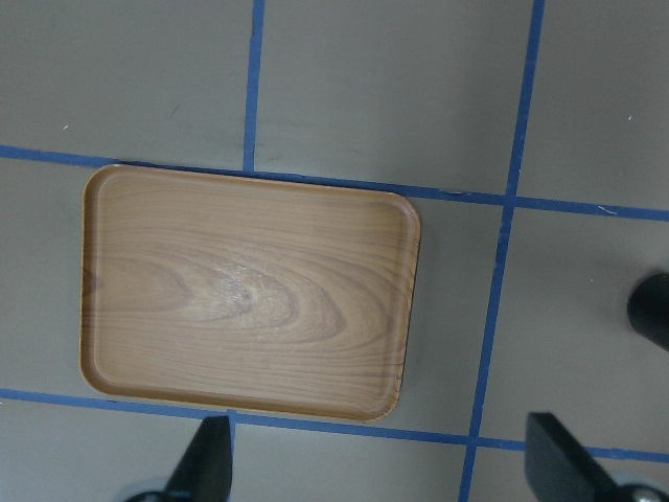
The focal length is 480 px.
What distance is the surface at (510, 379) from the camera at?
0.479 m.
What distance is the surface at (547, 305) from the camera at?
0.466 m.
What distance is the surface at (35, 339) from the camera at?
0.477 m.
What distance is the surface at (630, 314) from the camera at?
0.459 m.
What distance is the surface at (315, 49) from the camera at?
0.432 m.
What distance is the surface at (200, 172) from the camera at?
0.450 m.
